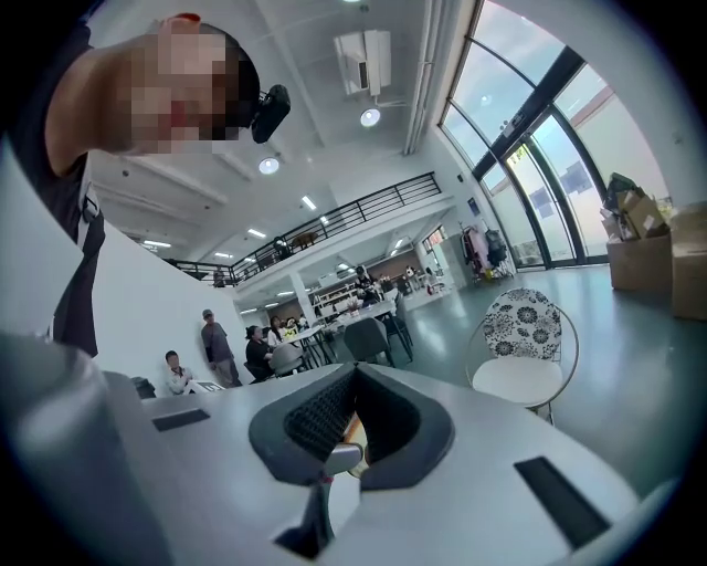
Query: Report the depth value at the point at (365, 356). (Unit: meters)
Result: approx. 1.596 meters
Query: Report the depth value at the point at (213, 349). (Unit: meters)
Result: approx. 2.149 meters
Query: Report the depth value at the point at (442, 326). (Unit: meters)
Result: approx. 2.585 meters
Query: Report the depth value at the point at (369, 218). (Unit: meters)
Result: approx. 4.873 meters
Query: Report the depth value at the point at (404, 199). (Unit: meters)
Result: approx. 4.609 meters
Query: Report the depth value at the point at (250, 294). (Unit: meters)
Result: approx. 5.034 meters
